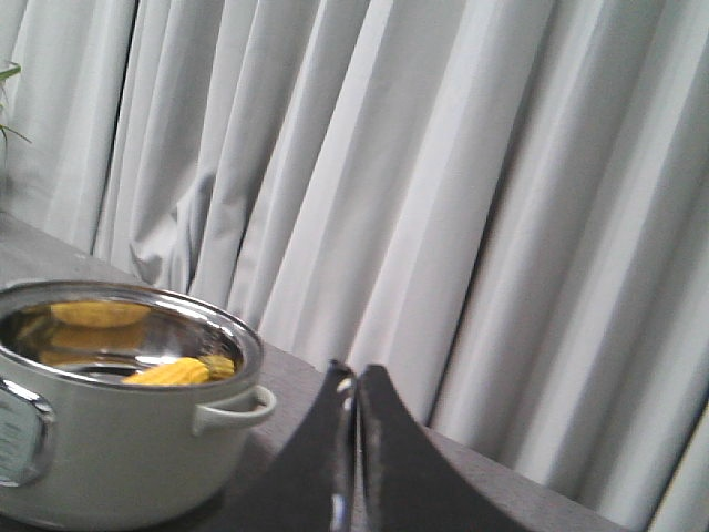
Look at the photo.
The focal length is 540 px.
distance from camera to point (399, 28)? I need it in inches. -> 31.0 in
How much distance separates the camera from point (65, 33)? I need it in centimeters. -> 112.6 cm
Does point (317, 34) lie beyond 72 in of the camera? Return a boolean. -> false
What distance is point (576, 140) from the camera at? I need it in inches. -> 27.0 in
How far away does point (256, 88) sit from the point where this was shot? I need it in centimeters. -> 92.2 cm
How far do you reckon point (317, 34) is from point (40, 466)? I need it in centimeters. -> 69.5 cm
